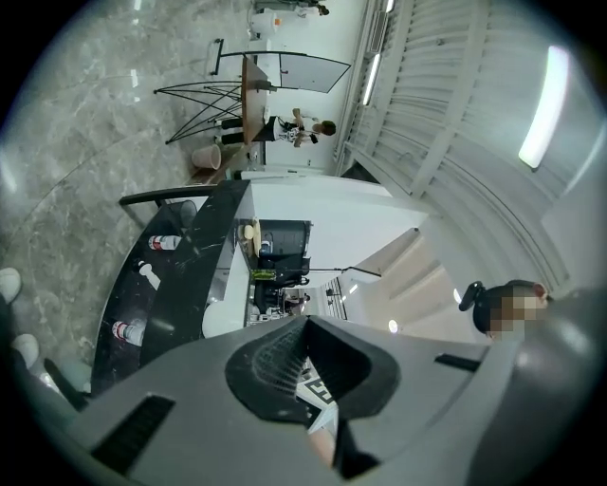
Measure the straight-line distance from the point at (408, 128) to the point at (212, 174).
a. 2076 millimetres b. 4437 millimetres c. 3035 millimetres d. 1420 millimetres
c.
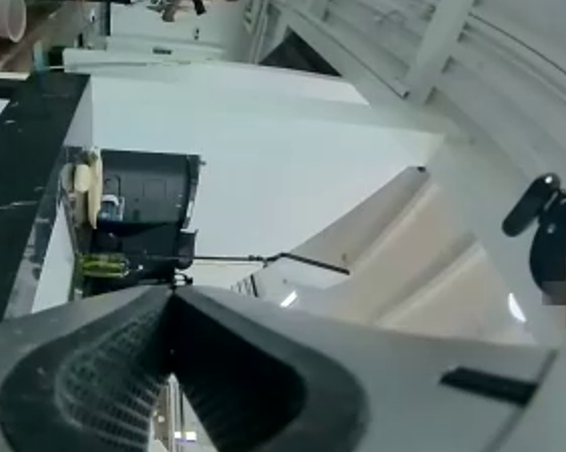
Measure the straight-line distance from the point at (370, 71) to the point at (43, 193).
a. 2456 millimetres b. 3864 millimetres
a.
